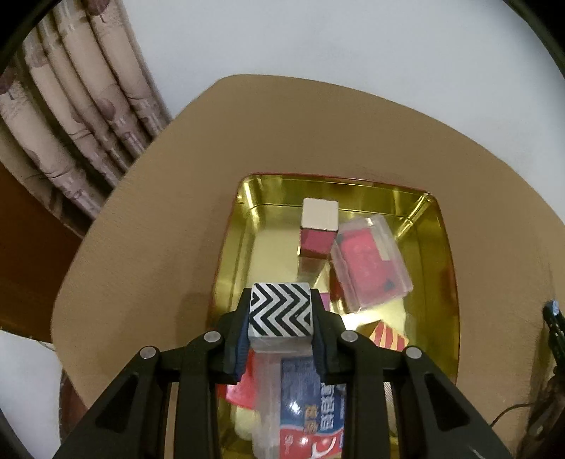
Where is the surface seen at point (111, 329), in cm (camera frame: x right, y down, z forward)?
(-17.2, 8.7, 15.4)

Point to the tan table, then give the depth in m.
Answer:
(159,230), 0.198 m

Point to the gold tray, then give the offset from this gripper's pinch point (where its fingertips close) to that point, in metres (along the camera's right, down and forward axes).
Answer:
[446,247], offset (0.128, -0.031, 0.008)

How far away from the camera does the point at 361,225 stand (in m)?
0.164

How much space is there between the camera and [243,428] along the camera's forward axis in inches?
4.68

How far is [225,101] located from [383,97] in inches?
11.14

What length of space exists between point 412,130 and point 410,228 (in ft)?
0.596

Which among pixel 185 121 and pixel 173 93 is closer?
pixel 185 121

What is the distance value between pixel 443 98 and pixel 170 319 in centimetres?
50.4

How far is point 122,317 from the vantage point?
0.523 ft

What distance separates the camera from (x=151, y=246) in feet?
0.624

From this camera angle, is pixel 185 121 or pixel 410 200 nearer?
pixel 410 200

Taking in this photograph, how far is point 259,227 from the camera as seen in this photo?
189 millimetres

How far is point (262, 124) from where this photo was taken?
0.849 feet

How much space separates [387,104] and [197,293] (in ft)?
1.256

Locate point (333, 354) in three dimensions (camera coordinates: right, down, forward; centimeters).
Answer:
(1.8, 4.1, 7.1)

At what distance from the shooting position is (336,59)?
0.907ft

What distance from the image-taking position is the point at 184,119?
28.8cm
